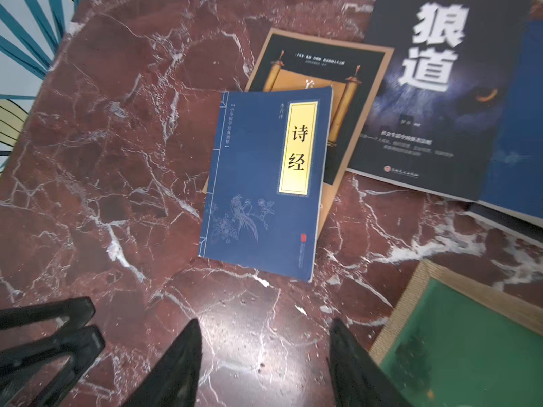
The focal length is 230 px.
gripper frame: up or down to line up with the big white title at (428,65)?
up
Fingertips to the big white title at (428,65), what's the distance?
11.8 inches
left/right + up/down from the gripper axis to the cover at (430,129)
right by 6.8 inches; up by 1.7 inches
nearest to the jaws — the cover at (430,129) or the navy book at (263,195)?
the navy book
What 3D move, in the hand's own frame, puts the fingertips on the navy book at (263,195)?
left by 0.1 inches; down by 0.8 inches; forward by 6.5 inches
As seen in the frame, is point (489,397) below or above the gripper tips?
below
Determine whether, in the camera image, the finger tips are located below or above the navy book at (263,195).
below
